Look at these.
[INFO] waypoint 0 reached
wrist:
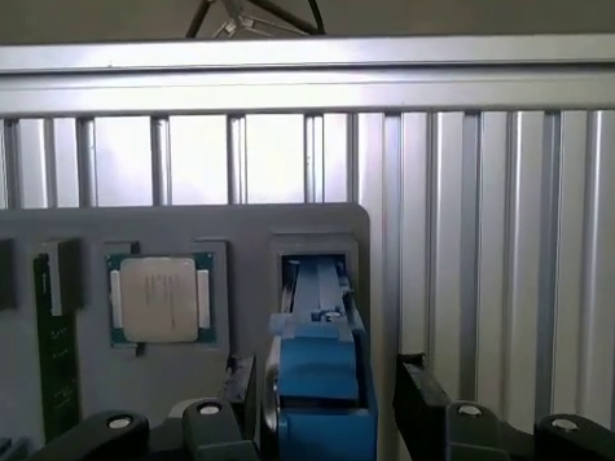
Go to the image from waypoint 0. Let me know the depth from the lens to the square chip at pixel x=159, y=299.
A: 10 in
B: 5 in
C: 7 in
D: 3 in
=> A
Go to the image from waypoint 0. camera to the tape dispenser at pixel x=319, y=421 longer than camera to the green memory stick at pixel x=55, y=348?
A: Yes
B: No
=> B
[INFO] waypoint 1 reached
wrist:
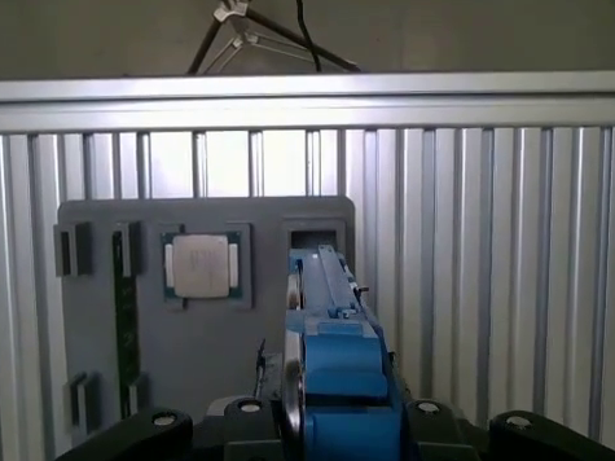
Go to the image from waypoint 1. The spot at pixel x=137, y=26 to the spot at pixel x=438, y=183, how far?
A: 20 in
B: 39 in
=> B
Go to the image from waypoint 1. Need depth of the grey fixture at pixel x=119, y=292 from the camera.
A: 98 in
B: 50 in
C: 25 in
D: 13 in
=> D
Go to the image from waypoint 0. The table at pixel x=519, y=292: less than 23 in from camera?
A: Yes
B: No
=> A
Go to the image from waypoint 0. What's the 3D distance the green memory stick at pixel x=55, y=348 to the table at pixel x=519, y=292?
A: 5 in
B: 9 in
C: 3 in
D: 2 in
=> B
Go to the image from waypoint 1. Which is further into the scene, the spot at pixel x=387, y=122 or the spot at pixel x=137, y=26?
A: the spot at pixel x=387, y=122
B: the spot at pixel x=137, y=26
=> B
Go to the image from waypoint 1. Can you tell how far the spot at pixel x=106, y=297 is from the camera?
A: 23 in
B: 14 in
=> B
